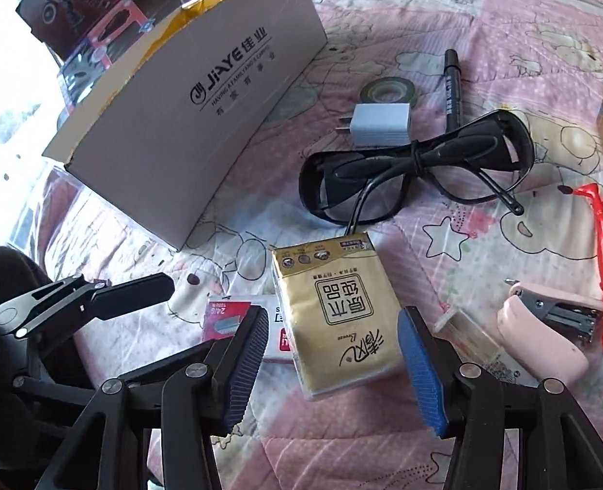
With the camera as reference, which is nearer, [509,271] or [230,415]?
[230,415]

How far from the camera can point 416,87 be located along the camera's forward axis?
0.720ft

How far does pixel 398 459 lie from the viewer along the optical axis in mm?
113

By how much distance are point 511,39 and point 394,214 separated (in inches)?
10.54

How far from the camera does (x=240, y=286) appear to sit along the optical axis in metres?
0.195

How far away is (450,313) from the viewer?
138 mm

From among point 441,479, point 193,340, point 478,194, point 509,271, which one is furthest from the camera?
point 193,340

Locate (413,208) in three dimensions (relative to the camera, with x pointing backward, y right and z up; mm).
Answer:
(-172, 68, 22)

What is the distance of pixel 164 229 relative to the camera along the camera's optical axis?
0.710 ft

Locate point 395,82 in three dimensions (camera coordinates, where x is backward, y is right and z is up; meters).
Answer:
(-0.223, 0.080, 0.142)

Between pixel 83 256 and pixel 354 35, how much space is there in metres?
0.442

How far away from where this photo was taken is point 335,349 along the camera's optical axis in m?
0.122

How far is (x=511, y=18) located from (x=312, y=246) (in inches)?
15.40

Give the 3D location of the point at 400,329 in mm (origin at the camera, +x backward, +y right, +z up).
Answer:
(-112, 39, -34)

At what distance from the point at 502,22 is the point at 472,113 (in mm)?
204

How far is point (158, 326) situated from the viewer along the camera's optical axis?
20.8 cm

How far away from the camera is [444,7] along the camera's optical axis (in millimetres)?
275

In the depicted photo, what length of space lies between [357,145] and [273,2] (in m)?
0.175

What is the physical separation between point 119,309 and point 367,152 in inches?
7.38

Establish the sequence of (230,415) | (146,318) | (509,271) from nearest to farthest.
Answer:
(230,415) < (509,271) < (146,318)

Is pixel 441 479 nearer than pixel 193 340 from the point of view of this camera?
Yes

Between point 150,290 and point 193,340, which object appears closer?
point 150,290

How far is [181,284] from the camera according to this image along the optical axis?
215mm
